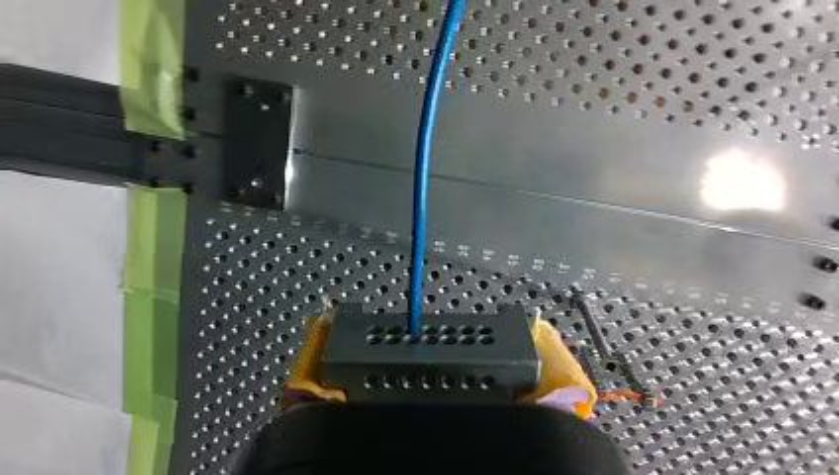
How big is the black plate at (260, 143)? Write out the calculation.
Physical size ≈ 9.9 cm
Edges: (252, 205), (259, 79)
Apparent size = √((259 - 252)² + (205 - 79)²) = 126 px
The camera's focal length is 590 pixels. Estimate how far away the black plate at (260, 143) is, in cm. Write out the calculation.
Distance = focal length × physical size / apparent size = 590 × 9.9 / 126 = 46.4 cm
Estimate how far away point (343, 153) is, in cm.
46.9
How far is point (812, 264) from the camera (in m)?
0.445
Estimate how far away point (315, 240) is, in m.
0.488
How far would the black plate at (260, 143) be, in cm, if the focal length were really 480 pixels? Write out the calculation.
Distance = focal length × physical size / apparent size = 480 × 9.9 / 126 = 37.7 cm
